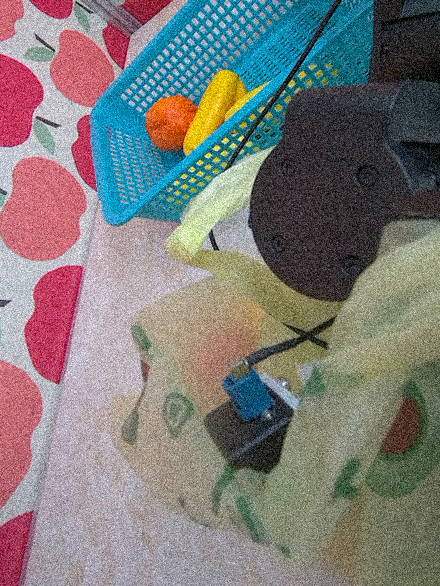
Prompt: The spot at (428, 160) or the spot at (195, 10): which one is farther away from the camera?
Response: Comparing the spot at (195, 10) and the spot at (428, 160), the more distant object is the spot at (195, 10).

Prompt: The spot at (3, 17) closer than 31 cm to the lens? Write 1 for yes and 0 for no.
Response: 0

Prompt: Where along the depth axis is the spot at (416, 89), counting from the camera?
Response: Along the camera's viewing axis, the spot at (416, 89) is 11.0 cm out.

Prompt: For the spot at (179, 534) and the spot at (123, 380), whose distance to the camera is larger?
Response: In this photo, of the spot at (179, 534) and the spot at (123, 380), the more distant one is the spot at (123, 380).

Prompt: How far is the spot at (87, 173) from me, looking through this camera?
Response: Looking through the camera, the spot at (87, 173) is about 67.9 cm away.

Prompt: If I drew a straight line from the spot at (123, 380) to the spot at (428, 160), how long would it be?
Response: The Euclidean distance from the spot at (123, 380) to the spot at (428, 160) measures 41.8 cm.

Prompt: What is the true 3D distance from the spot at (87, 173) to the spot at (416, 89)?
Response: The estimated distance from the spot at (416, 89) to the spot at (87, 173) is 65.9 cm.

